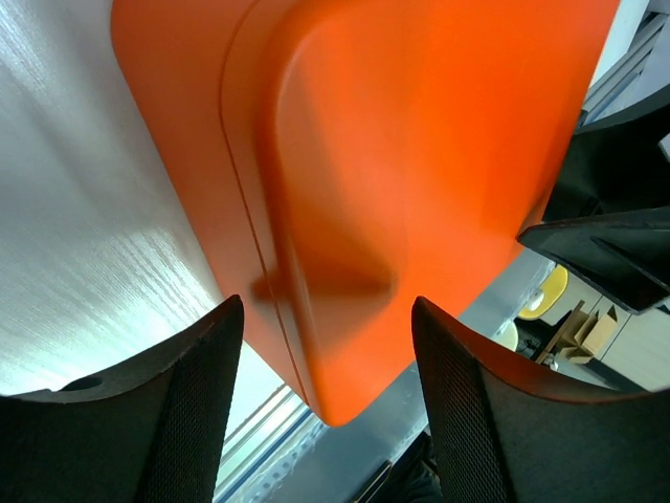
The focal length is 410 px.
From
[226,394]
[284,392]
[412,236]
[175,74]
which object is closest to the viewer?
[175,74]

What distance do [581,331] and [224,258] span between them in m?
2.893

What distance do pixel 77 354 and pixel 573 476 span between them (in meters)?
0.157

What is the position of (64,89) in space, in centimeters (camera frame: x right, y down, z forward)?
(-6.9, -4.2, 10.4)

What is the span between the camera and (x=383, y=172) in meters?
0.111

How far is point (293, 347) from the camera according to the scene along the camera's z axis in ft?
0.463

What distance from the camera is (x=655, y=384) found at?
10.813 ft

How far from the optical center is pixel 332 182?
0.324ft

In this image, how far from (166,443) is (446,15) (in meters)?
0.110

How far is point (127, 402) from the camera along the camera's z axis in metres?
0.064

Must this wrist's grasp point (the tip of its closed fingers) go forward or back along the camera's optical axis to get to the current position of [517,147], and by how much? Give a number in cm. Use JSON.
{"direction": "forward", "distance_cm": 1.9}

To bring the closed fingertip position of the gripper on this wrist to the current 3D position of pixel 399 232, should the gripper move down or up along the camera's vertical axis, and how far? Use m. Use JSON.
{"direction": "up", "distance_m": 0.025}

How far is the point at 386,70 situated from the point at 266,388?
223 mm

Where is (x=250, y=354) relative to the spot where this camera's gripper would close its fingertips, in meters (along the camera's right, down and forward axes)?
(-0.045, 0.039, 0.083)

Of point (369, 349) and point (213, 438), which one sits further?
point (369, 349)

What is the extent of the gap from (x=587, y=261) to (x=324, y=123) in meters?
0.210

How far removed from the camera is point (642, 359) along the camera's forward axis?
3418 mm

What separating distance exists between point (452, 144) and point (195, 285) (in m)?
0.116

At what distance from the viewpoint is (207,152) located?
0.103 m

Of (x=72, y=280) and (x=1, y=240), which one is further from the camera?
(x=72, y=280)

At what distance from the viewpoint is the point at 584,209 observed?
0.306 meters

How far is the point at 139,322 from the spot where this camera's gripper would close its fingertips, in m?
0.075

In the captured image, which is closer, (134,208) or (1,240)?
(1,240)

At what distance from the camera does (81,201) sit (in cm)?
12.1

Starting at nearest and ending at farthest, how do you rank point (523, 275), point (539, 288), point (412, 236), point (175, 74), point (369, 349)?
point (175, 74), point (412, 236), point (369, 349), point (523, 275), point (539, 288)

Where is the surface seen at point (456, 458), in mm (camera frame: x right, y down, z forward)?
(28, 48, 95)

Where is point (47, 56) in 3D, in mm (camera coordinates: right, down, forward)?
(-70, -48, 98)
